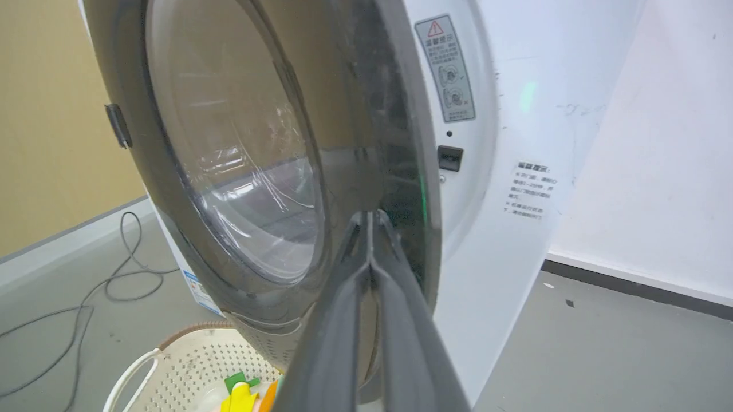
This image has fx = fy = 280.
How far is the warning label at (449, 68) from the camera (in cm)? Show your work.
Physical size ~ 2.5 cm
Edge pixels: (432, 74), (464, 64)
Size in pixels = sqrt((464 - 432)**2 + (74 - 64)**2) = 34 px
Depth = focal length * physical size / size in pixels = 280 * 2.5 / 34 = 20.6 cm
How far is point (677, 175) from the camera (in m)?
0.569
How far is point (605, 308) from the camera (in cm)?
68.3
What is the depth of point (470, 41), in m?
0.206
